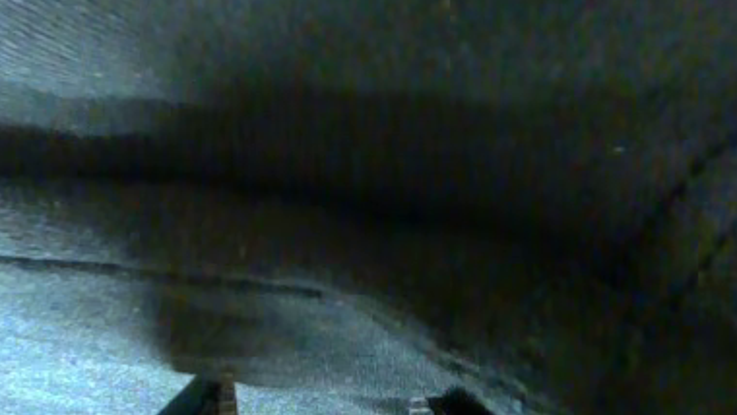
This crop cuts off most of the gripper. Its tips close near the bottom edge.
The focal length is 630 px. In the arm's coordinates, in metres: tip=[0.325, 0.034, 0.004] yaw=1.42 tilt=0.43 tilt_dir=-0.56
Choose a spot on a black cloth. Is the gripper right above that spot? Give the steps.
Black cloth: at (156, 82)
Spot straight below the gripper: (323, 383)
Gap right in the image ≈ -0.021 m
Gap up in the image ≈ 0.049 m
Image right, in the arm's axes = (cos(yaw), sin(yaw)) = (cos(1.42), sin(1.42)) = (0.150, 0.989)
Image up, in the arm's axes = (-sin(yaw), cos(yaw)) = (-0.989, 0.150)
Move = gap right × image right + gap up × image up = -0.021 × (0.150, 0.989) + 0.049 × (-0.989, 0.150) = (-0.052, -0.013) m
Goal = tip + move = (0.325, 0.034) + (-0.052, -0.013) = (0.273, 0.021) m
Length of the move = √((-0.052)² + (-0.013)²) = 0.054 m
Lined up (within 0.02 m)? 0.054 ≥ 0.02, so no
